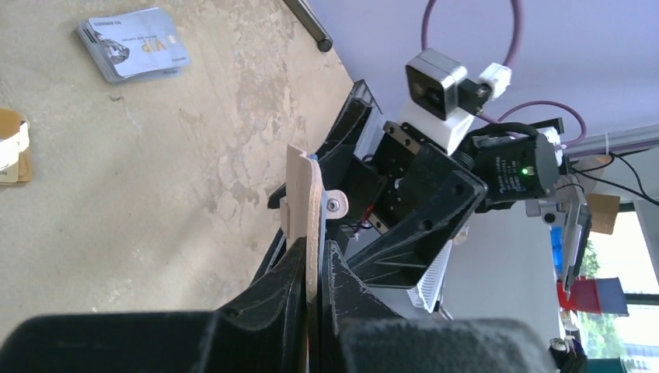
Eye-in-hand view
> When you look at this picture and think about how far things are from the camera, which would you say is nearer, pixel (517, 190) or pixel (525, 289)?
Pixel (517, 190) is the nearer one.
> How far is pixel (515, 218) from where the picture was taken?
Around 280.0 centimeters.
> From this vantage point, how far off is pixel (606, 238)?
Its depth is about 293.2 centimeters.
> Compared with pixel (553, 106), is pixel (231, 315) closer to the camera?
yes
